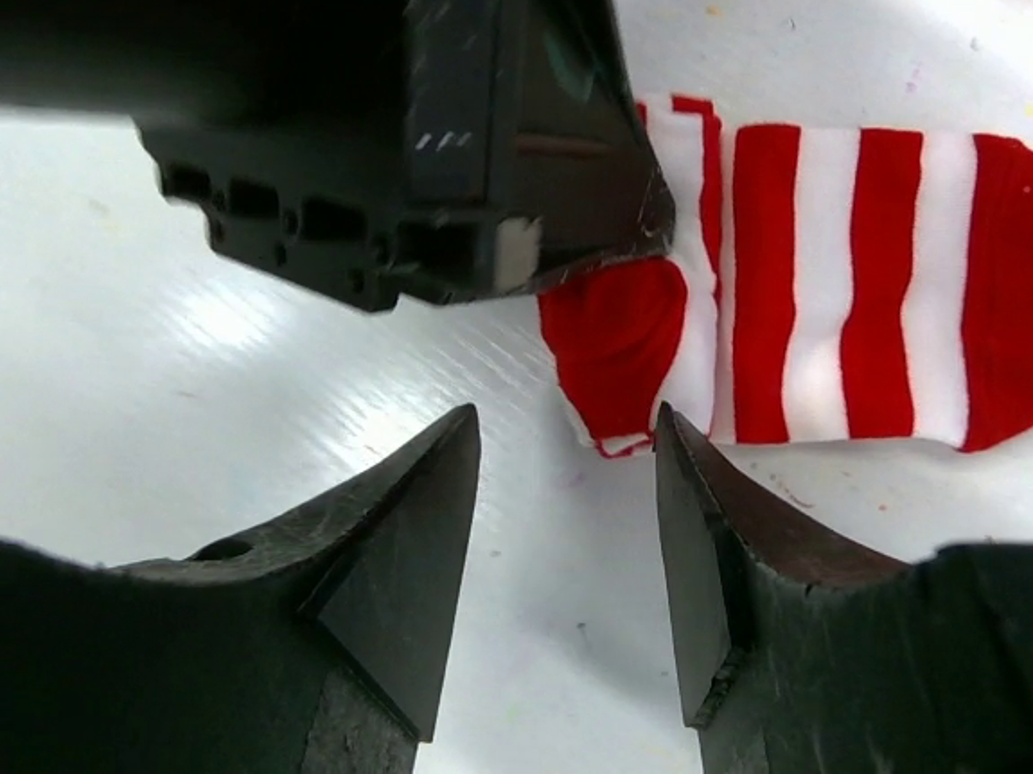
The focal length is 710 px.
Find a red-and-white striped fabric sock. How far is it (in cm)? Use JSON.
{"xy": [859, 284], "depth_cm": 17.4}
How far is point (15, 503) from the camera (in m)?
0.199
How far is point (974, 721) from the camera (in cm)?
3.2
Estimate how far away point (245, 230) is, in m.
0.111
